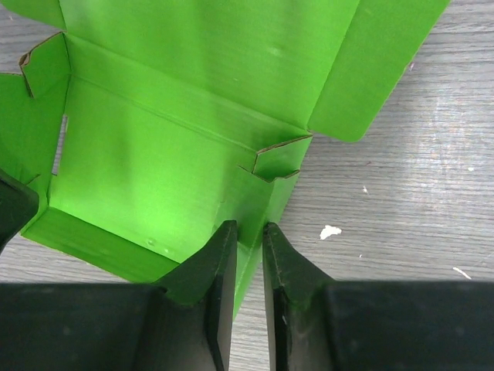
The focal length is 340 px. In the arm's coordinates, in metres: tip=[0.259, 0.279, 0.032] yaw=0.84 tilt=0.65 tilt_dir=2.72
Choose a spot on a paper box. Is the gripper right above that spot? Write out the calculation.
Paper box: at (192, 86)
Spot straight below the gripper: (248, 230)
Gap right in the picture ≈ -0.023 m
Gap up in the picture ≈ 0.061 m
Picture right, in the arm's axes = (cos(yaw), sin(yaw)) = (cos(0.84), sin(0.84)) = (0.667, 0.745)
Picture up, in the arm's axes = (-sin(yaw), cos(yaw)) = (-0.745, 0.667)
Move = gap right × picture right + gap up × picture up = -0.023 × (0.667, 0.745) + 0.061 × (-0.745, 0.667) = (-0.061, 0.024) m
Target = tip + move = (0.259, 0.279) + (-0.061, 0.024) = (0.198, 0.303) m
Distance to move = √((-0.061)² + 0.024²) = 0.066 m
Lined up (within 0.02 m)? 0.066 ≥ 0.02, so no
